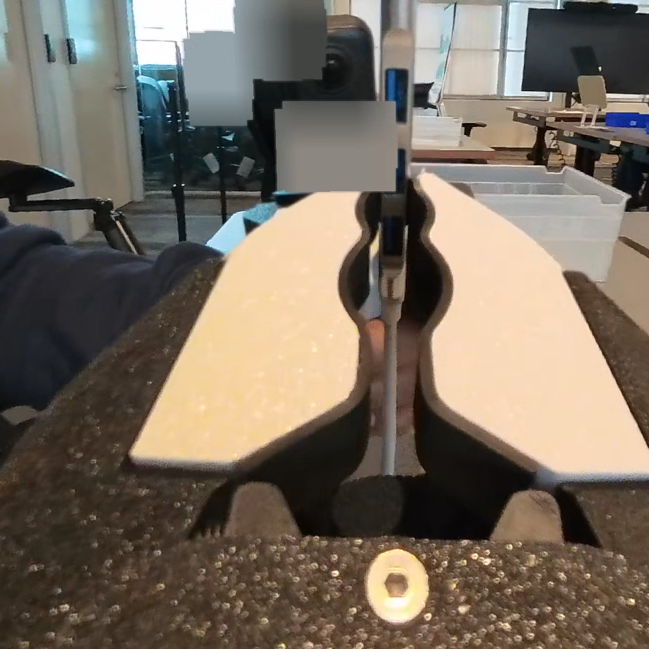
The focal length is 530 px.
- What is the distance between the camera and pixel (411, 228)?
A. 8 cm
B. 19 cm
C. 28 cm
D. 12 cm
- D
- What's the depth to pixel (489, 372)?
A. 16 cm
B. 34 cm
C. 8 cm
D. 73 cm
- C
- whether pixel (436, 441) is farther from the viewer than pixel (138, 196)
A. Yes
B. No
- B
